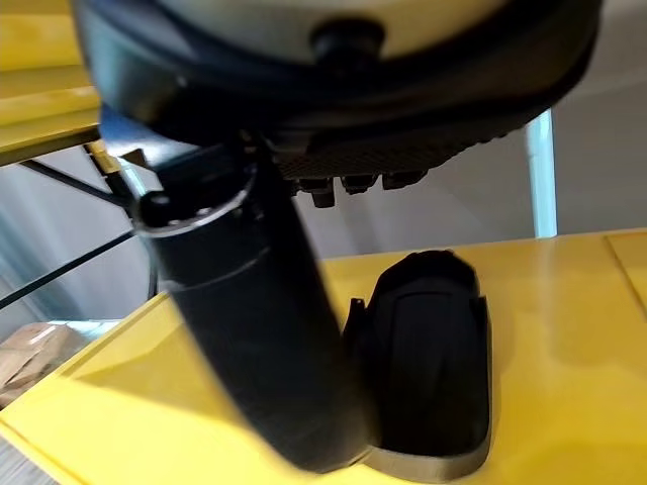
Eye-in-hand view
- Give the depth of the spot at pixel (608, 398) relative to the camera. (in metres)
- 0.216 metres.
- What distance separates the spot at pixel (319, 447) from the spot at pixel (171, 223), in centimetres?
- 6.6 centimetres.
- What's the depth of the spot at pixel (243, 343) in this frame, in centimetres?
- 6.4 centimetres.
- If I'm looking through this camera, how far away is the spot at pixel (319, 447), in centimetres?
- 7.9 centimetres.
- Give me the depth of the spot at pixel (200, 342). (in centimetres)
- 6.4 centimetres.
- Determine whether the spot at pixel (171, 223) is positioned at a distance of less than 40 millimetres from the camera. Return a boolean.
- False
